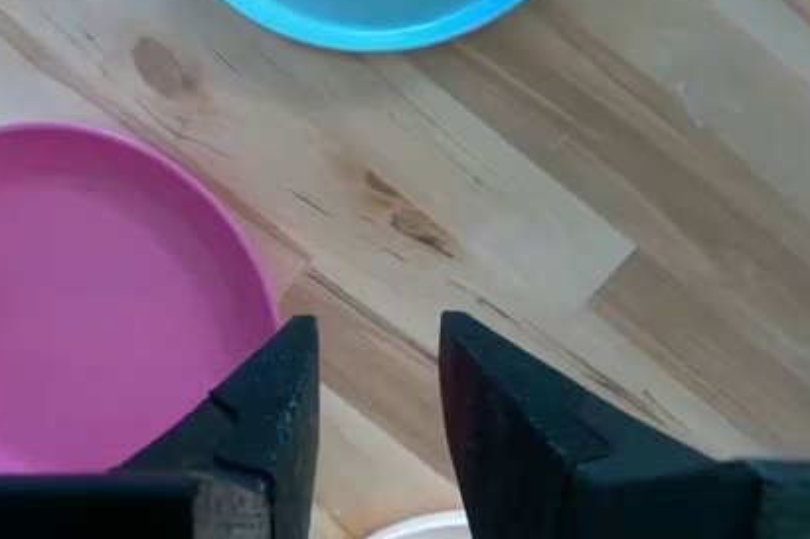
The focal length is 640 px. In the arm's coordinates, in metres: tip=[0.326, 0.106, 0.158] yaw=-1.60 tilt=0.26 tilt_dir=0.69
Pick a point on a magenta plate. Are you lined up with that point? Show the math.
Magenta plate: pixel (64, 301)
Going straight down, the gripper lands at: (414, 212)
Error right in the image ≈ -0.158 m
Error up in the image ≈ -0.043 m
Image right, in the arm's axes = (cos(yaw), sin(yaw)) = (cos(-1.60), sin(-1.60)) = (-0.029, -1.000)
Image up, in the arm's axes = (-sin(yaw), cos(yaw)) = (1.000, -0.029)
Move = error right × image right + error up × image up = -0.158 × (-0.029, -1.000) + (-0.043) × (1.000, -0.029) = (-0.038, 0.159) m
Target = tip + move = (0.326, 0.106) + (-0.038, 0.159) = (0.288, 0.265) m
Distance to move = √((-0.038)² + 0.159²) = 0.163 m
Lined up (within 0.02 m)? 0.163 ≥ 0.02, so no
